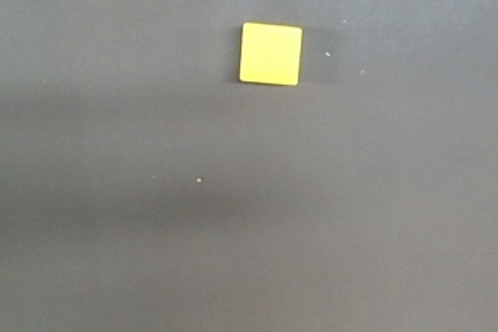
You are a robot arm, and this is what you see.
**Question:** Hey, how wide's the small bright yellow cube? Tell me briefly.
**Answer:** 1.9 inches wide.

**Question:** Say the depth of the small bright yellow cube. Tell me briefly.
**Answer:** Looks like 19.0 inches.

